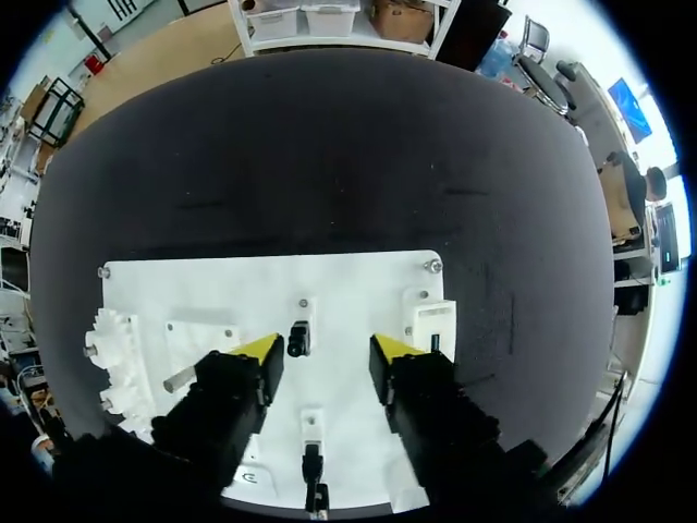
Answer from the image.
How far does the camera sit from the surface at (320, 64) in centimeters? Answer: 16.9 cm
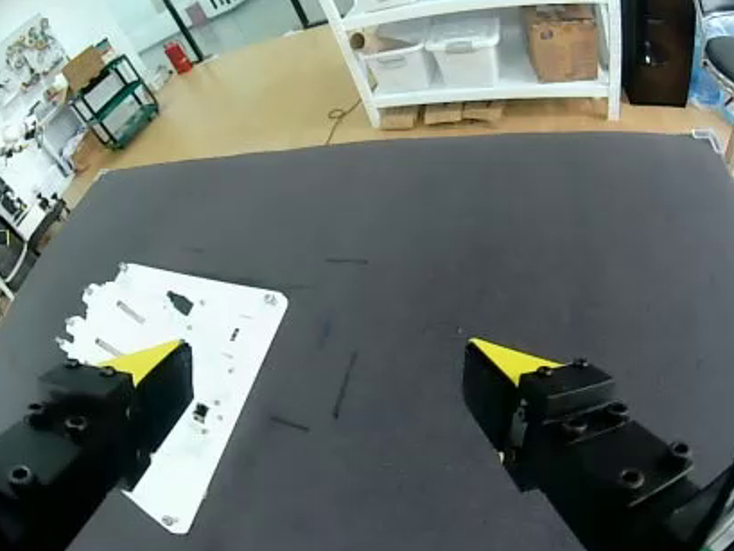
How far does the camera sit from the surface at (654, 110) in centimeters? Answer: 108.4 cm
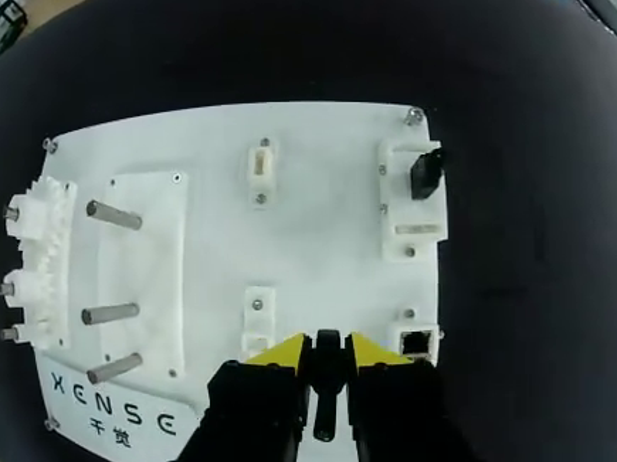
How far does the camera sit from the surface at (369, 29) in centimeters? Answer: 18.2 cm
